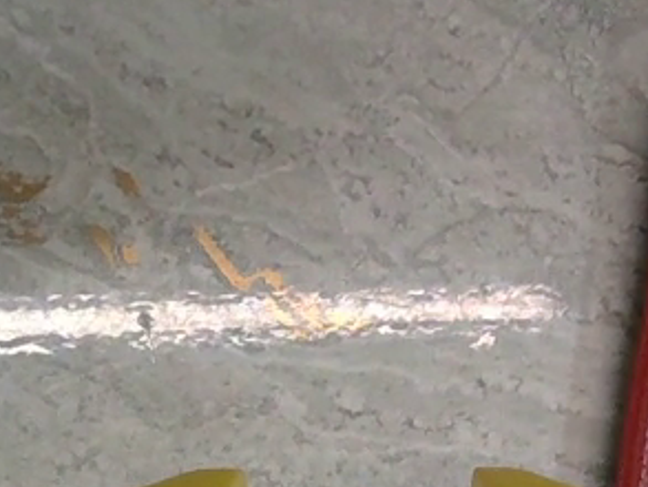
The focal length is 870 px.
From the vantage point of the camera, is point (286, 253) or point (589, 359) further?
point (589, 359)

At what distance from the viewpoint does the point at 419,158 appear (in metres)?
0.130

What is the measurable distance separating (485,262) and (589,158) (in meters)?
0.024

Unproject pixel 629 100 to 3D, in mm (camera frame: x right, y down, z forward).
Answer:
(49, -23, 136)

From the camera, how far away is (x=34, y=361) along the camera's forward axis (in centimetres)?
12.7

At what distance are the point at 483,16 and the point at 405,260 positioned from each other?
3.9 cm

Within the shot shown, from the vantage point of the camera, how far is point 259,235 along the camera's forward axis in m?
0.128

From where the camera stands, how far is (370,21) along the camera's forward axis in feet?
0.392

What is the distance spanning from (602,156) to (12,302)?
0.093 metres

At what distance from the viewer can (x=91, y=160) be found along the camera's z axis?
117 mm

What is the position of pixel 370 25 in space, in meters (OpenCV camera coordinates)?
(0.007, -0.031, 0.120)

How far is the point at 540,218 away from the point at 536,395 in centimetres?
3.4

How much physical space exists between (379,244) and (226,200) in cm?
2.5

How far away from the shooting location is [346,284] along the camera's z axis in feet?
0.444

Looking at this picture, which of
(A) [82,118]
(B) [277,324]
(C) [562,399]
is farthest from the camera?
(C) [562,399]

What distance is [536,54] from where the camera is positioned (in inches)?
5.05

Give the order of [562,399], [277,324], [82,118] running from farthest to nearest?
[562,399] > [277,324] > [82,118]

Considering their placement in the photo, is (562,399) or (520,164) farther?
(562,399)

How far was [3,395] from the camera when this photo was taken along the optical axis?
0.418ft

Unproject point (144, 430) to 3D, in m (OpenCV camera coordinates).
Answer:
(-0.027, 0.029, 0.136)

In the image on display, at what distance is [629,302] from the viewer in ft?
0.500

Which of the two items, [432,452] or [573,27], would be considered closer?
[573,27]

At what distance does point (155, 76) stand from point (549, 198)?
6.5 centimetres
